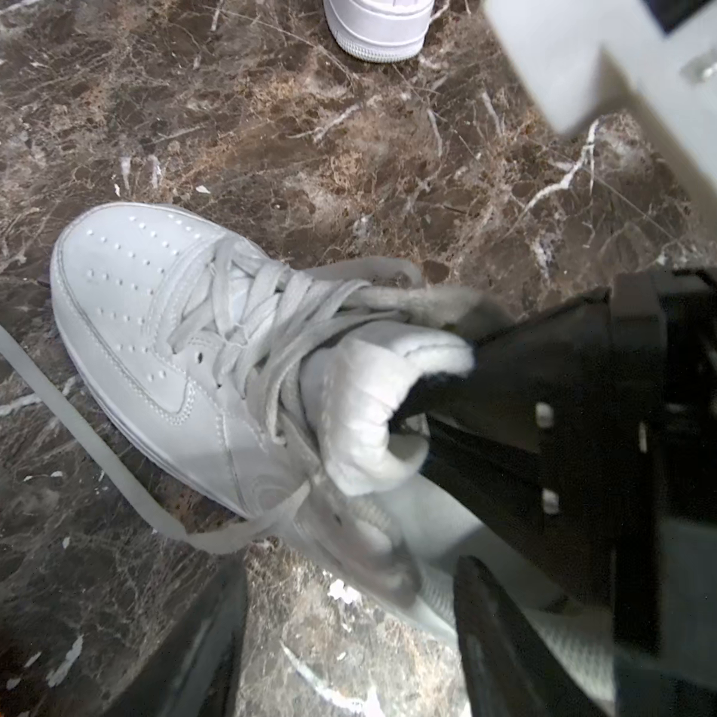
Is the white shoe located at [379, 28] to the gripper's left or to its right? Answer: Right.
Would the gripper still be short of the white shoe located at [379, 28] after advancing 10 centimeters in the direction it points? Answer yes or no. Answer: Yes.
